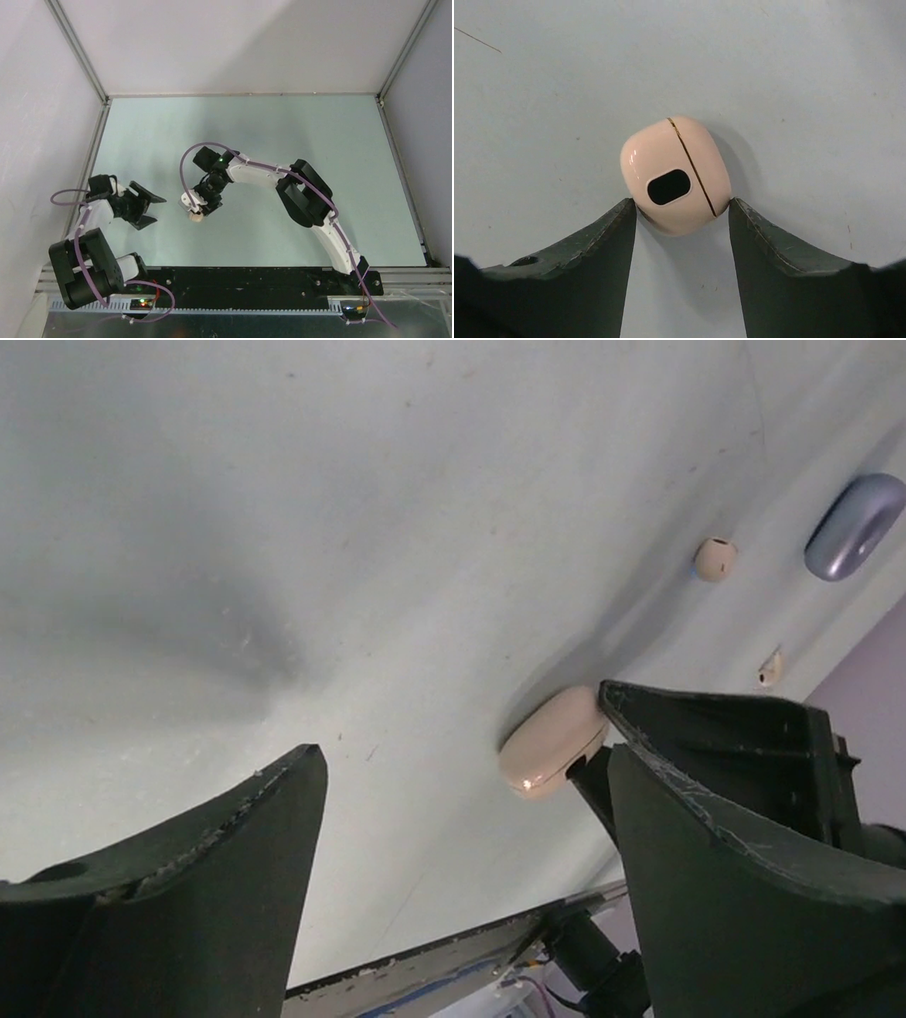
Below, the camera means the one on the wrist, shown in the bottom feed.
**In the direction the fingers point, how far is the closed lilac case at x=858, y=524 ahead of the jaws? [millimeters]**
Close to 196 mm.

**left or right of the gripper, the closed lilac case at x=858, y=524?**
From what I can see, right.

